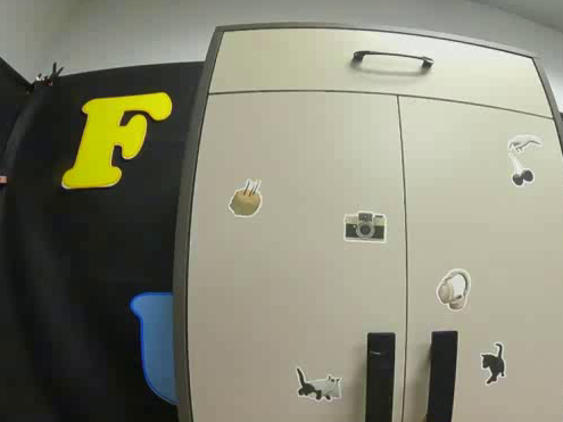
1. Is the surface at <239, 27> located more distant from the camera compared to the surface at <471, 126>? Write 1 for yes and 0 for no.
1
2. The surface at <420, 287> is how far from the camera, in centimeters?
~38 centimetres.
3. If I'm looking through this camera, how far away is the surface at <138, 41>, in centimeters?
~101 centimetres.
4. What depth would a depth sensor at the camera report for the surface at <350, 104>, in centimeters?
~46 centimetres.
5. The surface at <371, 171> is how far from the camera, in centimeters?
~43 centimetres.
